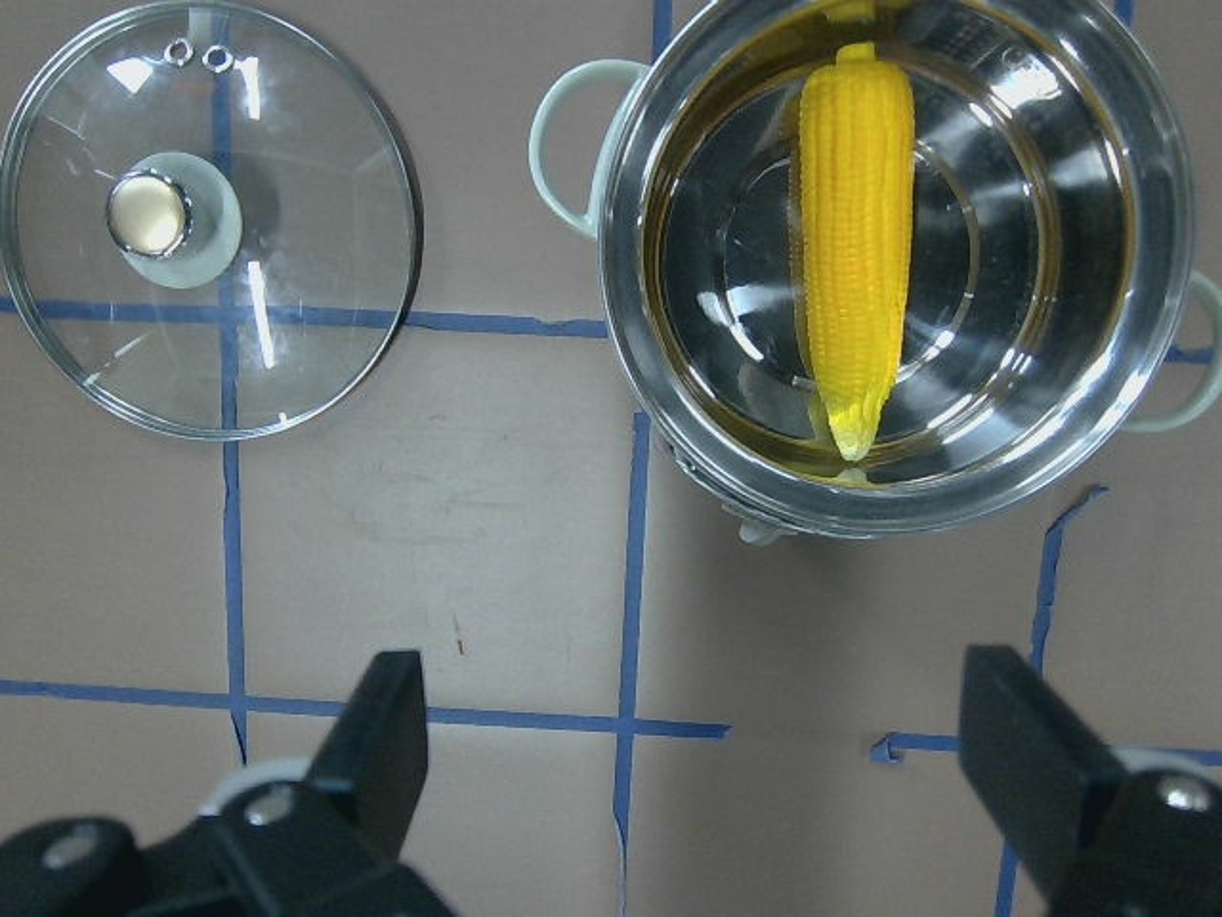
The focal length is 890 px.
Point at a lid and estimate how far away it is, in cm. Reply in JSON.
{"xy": [210, 199], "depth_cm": 45.7}
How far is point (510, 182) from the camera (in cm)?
48.9
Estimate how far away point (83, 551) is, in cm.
53.3
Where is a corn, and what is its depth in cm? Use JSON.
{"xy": [854, 123], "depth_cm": 38.5}
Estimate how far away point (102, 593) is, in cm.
53.7
